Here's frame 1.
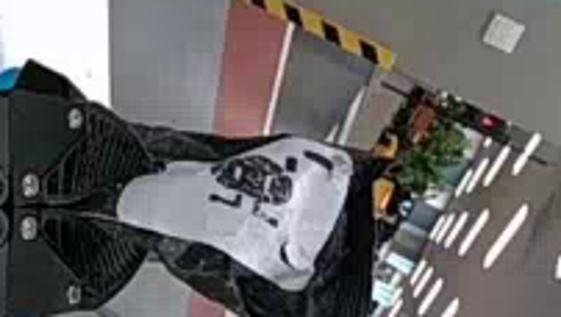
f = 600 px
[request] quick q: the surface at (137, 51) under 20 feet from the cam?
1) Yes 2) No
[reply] 1) Yes
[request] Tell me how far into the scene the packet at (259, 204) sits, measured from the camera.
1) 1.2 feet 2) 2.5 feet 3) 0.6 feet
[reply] 3) 0.6 feet
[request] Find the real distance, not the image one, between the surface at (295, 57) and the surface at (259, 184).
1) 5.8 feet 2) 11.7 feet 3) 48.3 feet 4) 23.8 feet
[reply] 2) 11.7 feet
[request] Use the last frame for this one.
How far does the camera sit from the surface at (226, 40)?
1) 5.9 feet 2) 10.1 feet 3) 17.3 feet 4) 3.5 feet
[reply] 2) 10.1 feet
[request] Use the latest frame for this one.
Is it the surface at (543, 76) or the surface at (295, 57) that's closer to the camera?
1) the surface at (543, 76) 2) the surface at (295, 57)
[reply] 1) the surface at (543, 76)
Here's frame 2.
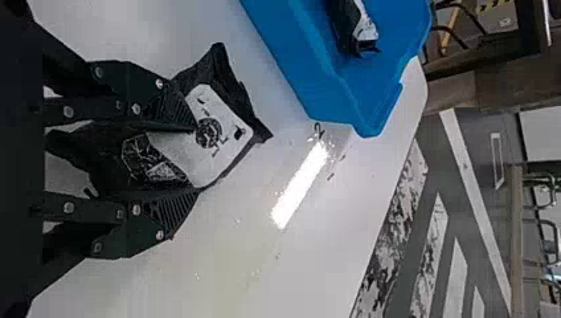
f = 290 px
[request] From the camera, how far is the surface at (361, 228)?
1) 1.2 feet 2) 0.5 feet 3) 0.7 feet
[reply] 1) 1.2 feet
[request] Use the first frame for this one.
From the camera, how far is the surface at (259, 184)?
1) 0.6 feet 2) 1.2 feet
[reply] 1) 0.6 feet
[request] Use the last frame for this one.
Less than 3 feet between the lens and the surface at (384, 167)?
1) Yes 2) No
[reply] 1) Yes
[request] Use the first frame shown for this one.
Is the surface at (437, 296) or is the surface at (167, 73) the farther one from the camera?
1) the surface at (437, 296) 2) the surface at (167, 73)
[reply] 1) the surface at (437, 296)
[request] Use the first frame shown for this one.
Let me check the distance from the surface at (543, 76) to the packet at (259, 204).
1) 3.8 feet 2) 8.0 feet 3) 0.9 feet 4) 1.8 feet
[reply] 2) 8.0 feet
